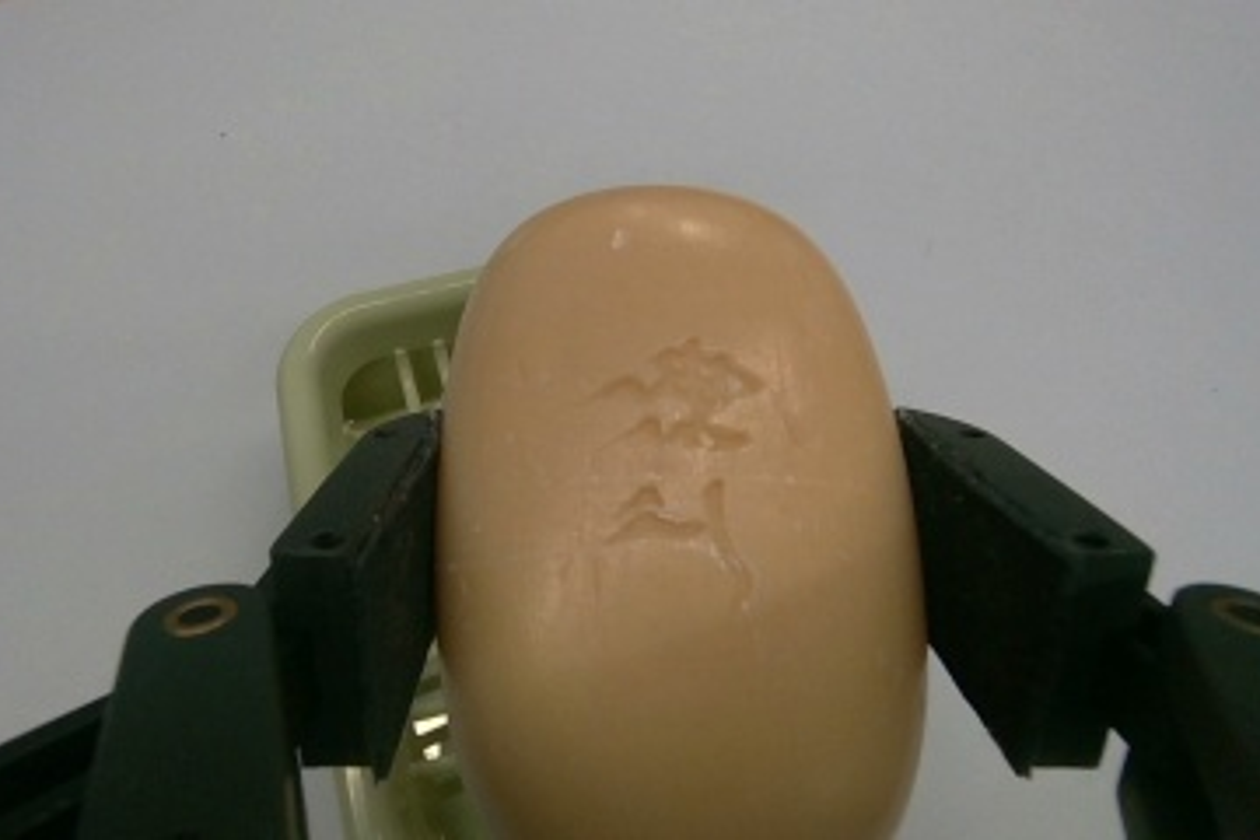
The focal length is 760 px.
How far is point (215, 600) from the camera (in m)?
0.068
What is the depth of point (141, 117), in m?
0.235
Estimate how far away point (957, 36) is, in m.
0.267
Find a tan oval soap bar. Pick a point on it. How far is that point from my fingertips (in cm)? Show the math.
Where the fingertips would meet: pixel (653, 470), depth ≈ 11.4 cm
Tan oval soap bar: pixel (684, 586), depth ≈ 7.3 cm
Ahead = object depth − fingertip depth = 7.3 − 11.4 = -4.1 cm
Right of the fingertips ≈ 0.0 cm
Down from the fingertips ≈ 0.9 cm
Distance = √(ahead² + right² + down²) = √((-4.1)² + 0.0² + 0.9²) = 4.2 cm
